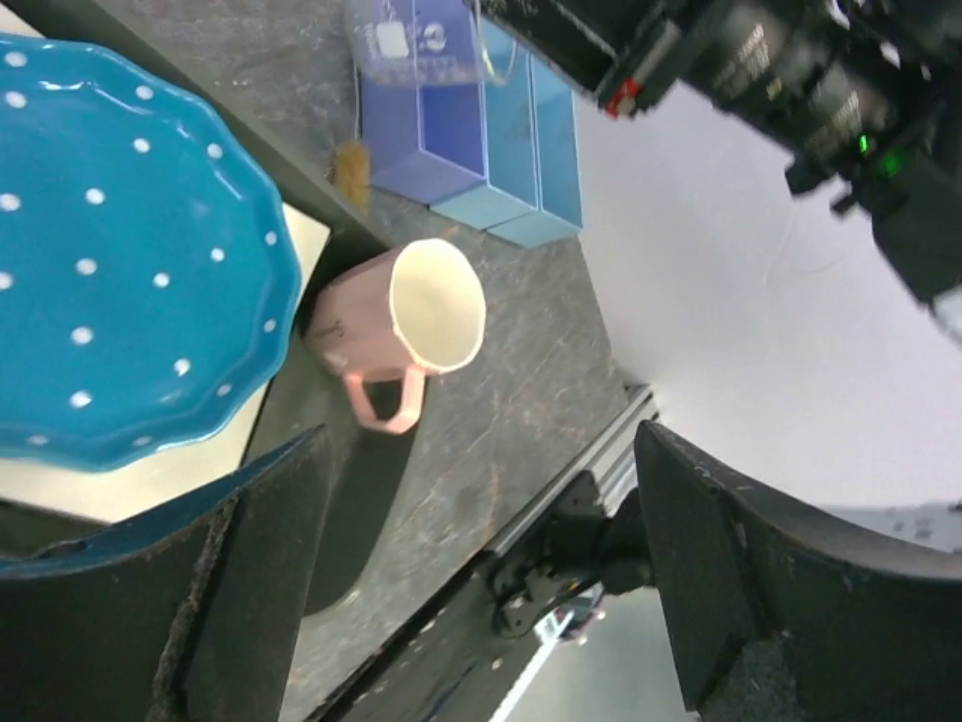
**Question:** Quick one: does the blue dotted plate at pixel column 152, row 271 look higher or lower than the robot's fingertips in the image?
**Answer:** The blue dotted plate at pixel column 152, row 271 is higher in the image.

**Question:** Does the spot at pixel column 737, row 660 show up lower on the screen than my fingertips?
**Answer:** Yes.

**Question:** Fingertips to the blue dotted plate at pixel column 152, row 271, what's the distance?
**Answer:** From the fingertips, the distance to the blue dotted plate at pixel column 152, row 271 comes to 23.0 cm.

